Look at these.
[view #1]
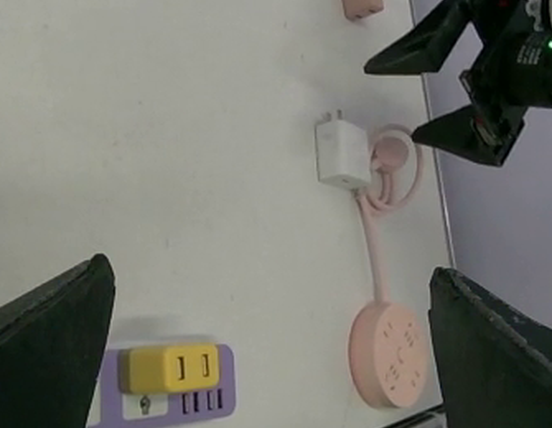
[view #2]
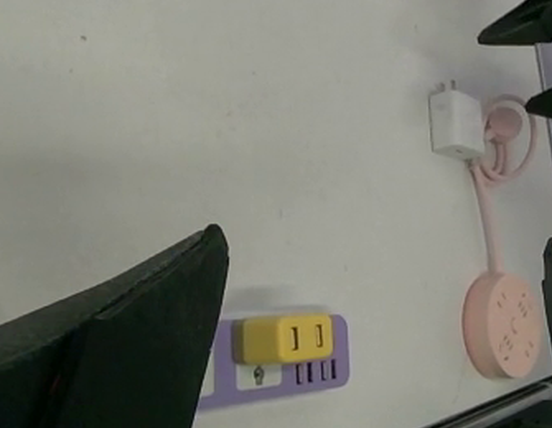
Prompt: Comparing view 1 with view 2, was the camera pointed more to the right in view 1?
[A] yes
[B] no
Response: [A]

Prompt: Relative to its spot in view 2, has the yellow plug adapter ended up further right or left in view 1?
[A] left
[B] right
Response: [A]

